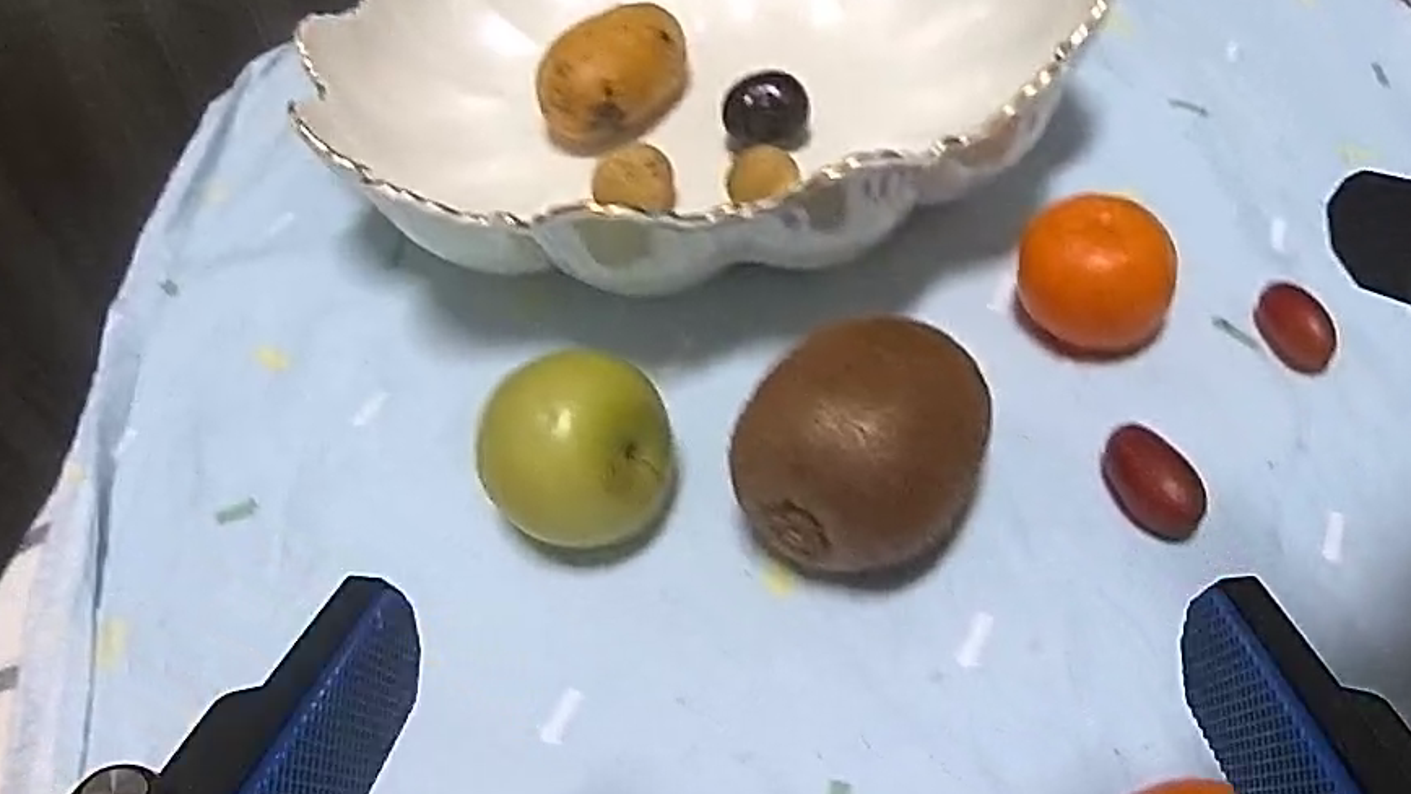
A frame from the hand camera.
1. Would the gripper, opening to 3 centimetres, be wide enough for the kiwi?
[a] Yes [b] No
[b]
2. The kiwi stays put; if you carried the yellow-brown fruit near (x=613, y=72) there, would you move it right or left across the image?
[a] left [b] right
[b]
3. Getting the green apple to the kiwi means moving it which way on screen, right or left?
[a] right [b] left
[a]
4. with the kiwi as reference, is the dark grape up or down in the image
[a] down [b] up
[b]
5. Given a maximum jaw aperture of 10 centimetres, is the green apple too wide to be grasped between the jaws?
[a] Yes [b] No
[b]
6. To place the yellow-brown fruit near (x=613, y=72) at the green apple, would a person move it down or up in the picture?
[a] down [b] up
[a]
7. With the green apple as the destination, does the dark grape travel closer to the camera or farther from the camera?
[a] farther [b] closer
[b]
